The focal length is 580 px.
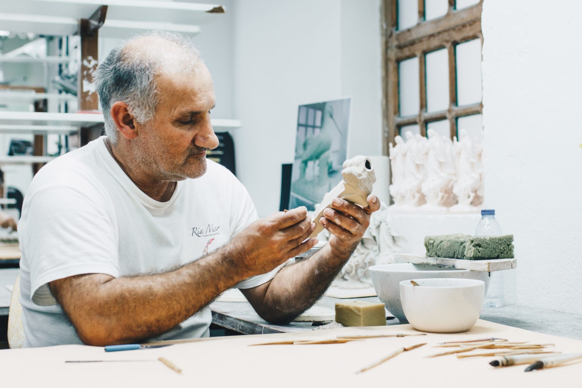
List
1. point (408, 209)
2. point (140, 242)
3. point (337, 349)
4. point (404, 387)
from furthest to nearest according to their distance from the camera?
point (408, 209), point (140, 242), point (337, 349), point (404, 387)

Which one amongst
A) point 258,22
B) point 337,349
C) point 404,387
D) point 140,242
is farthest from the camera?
point 258,22

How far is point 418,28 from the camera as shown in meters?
3.09

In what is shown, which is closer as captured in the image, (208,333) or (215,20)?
(208,333)

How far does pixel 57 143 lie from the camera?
6.64 meters

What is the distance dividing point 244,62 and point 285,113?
764 mm

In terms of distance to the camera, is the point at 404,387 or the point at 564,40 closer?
the point at 404,387

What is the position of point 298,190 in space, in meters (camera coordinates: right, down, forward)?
(0.04, -0.02, 3.35)

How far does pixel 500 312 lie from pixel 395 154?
3.41 ft

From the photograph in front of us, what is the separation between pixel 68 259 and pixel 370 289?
3.82 ft

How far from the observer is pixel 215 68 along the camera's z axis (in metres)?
4.62

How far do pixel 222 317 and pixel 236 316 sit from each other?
0.07m

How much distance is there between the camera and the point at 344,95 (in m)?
3.29

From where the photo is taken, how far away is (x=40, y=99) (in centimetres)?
586

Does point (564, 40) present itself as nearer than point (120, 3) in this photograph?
Yes

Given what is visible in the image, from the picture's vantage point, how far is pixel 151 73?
1299mm

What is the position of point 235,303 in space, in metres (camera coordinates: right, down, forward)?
(-0.17, 0.33, 1.74)

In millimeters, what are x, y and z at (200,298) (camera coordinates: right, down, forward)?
(-178, 205, 1149)

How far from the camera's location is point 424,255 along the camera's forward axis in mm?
1577

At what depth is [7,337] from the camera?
1.74 meters

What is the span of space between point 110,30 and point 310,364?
2602 millimetres

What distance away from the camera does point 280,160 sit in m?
3.95

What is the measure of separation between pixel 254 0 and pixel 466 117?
208 cm
